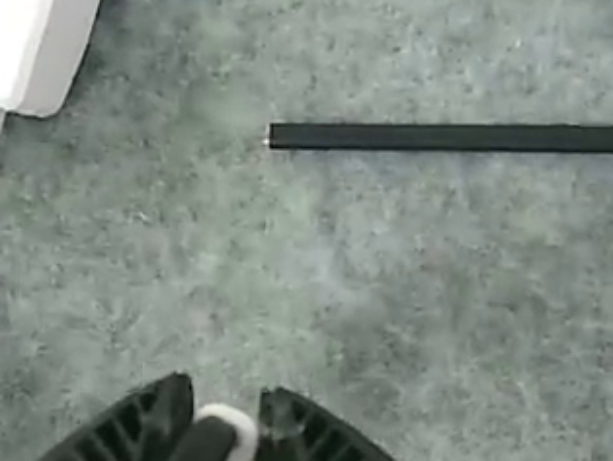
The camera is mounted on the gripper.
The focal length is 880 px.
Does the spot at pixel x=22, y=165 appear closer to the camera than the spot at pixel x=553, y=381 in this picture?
Nope
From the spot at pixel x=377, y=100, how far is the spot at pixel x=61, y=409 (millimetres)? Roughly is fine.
99
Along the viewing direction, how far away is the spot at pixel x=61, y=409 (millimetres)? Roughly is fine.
199
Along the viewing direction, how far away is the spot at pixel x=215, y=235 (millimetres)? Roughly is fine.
198
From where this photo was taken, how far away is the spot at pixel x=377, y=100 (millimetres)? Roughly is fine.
195
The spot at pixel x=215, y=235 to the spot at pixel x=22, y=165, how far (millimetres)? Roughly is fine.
53
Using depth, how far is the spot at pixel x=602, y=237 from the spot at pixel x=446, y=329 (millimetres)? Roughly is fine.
35
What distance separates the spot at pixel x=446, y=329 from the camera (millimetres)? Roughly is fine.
185
